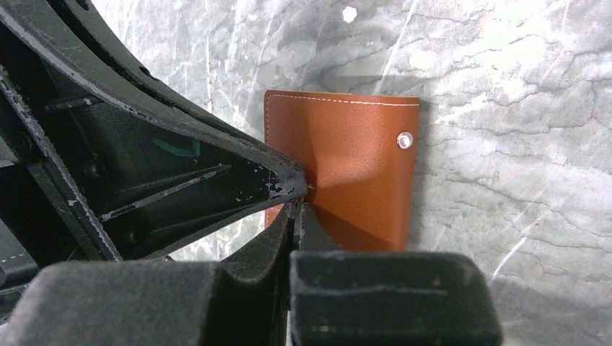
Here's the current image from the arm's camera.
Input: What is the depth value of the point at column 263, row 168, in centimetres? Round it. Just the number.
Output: 13
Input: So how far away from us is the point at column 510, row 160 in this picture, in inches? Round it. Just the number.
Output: 4
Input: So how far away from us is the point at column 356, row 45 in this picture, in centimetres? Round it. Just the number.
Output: 13
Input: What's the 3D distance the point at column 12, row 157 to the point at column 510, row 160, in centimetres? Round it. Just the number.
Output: 15
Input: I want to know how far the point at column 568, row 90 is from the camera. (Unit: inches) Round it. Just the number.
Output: 4
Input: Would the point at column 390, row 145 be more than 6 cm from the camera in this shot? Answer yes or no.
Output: Yes
